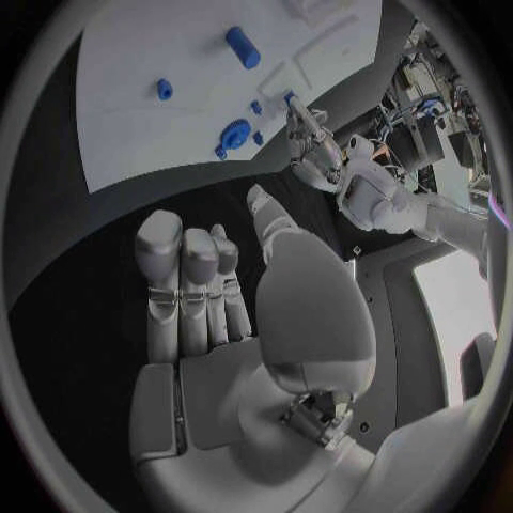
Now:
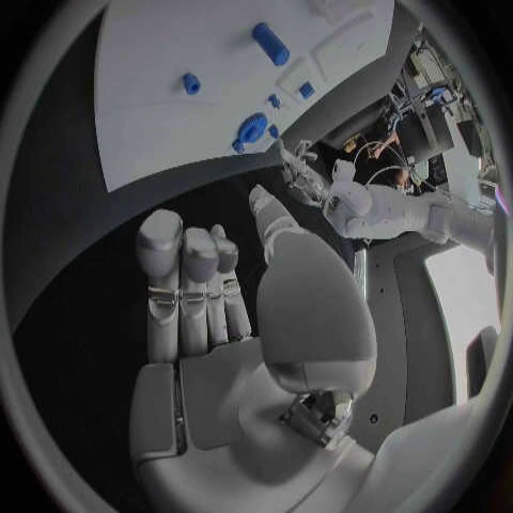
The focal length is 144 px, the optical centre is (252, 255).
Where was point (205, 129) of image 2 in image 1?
[186, 134]
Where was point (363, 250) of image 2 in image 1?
[353, 260]
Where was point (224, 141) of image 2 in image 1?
[208, 146]
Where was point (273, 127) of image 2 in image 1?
[257, 134]
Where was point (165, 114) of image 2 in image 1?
[145, 119]
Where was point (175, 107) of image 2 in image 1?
[155, 112]
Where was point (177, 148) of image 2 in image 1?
[159, 151]
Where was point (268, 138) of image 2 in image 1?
[253, 145]
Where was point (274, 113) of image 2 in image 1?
[257, 120]
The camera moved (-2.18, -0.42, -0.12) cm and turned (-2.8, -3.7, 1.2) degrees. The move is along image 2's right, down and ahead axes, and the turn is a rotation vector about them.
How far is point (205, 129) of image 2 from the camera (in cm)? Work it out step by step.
In image 1: (186, 134)
Lens distortion: too large to triangulate
Depth by eye ~ 17.3 cm
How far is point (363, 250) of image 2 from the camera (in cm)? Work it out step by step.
In image 1: (353, 260)
Lens distortion: too large to triangulate
Depth by eye ~ 219.6 cm
